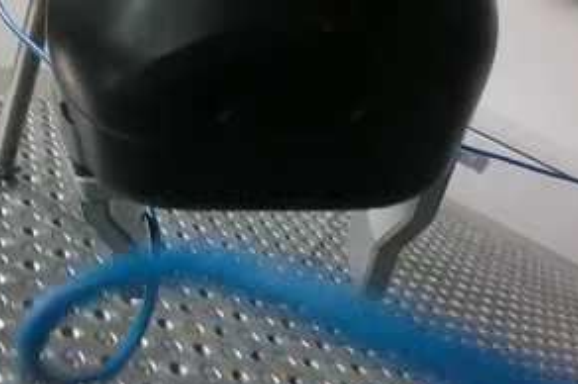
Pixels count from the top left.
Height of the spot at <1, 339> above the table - 0 inches
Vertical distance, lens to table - 6 inches
